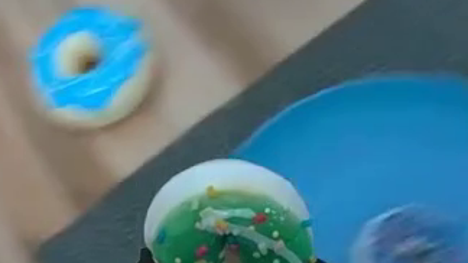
Operator: If a spotlight sweeping sideways lit the green mini donut at (228, 239) first and then the blue mini donut at (90, 55), which way was it moving, left or right?
Robot: left
Operator: Taking x as the pixel column, increasing rightward, which object would argmin over x return: the green mini donut at (228, 239) or the blue mini donut at (90, 55)?
Robot: the blue mini donut
